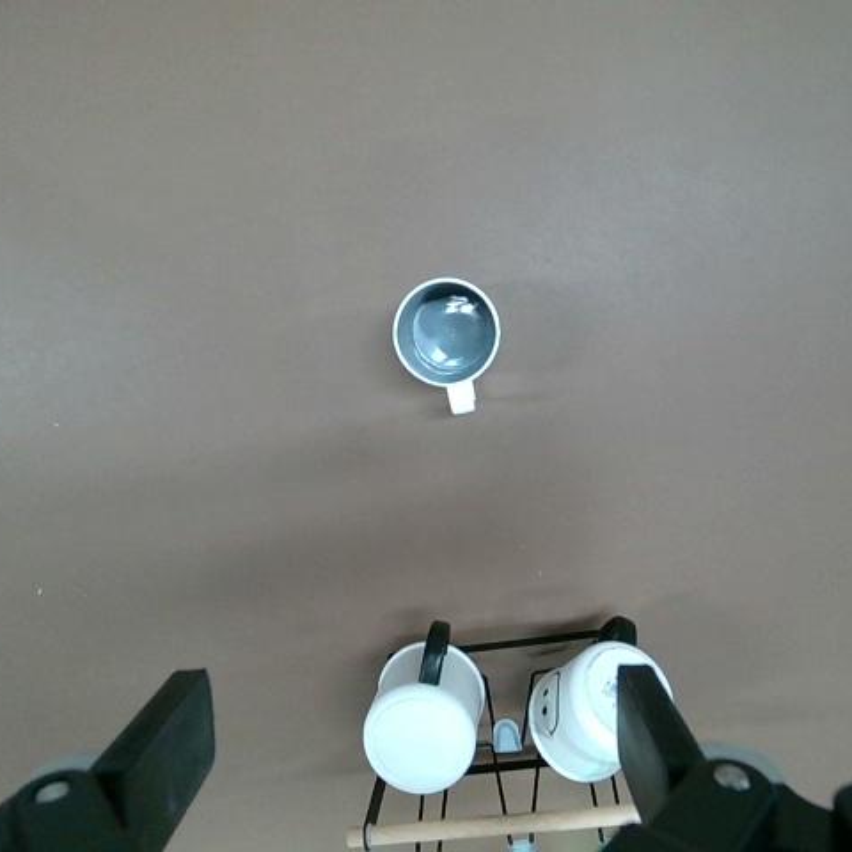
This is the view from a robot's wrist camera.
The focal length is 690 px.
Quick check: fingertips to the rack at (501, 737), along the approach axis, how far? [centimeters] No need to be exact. The approach-axis offset between the TCP and the rack at (501, 737) is 34cm.
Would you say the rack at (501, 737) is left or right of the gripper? Compared with the jaws, the rack at (501, 737) is off to the right.
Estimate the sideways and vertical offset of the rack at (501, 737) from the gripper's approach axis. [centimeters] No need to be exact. The alignment correction needed for the rack at (501, 737) in the gripper frame is 5cm to the right and 22cm down.
